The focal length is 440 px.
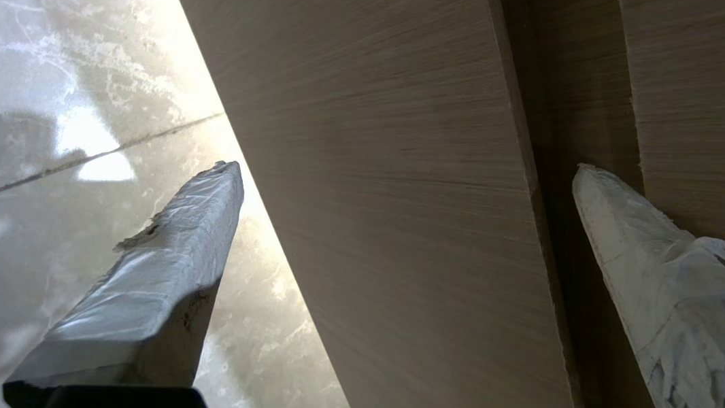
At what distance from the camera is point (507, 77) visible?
12.1 centimetres

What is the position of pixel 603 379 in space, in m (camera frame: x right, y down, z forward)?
(0.081, 0.059, 0.144)

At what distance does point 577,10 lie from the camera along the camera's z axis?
0.12 meters

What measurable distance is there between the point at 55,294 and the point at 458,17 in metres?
0.49

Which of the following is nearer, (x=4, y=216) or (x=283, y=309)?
(x=4, y=216)

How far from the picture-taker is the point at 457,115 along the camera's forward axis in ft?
0.44

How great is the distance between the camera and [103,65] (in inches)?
17.98

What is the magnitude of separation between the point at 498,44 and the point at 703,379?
0.09 meters

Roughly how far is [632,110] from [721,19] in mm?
31

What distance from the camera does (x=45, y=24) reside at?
429mm

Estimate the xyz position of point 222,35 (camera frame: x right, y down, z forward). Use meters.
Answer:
(-0.074, -0.090, 0.236)

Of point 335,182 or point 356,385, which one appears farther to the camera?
point 356,385

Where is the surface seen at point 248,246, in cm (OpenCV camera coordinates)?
(-14.2, 5.3, 55.5)

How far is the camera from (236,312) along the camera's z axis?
1.817ft

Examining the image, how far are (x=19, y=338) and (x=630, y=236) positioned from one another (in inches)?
21.39

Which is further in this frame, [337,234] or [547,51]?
[337,234]

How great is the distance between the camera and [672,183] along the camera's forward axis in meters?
0.10

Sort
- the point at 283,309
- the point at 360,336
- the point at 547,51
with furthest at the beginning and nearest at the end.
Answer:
the point at 283,309 → the point at 360,336 → the point at 547,51

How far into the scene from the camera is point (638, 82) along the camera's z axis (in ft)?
0.34

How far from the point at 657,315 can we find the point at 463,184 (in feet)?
0.24

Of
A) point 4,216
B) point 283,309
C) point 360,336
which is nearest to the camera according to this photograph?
point 360,336

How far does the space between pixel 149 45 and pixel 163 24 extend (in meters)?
0.03

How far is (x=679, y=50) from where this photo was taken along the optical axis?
0.09m
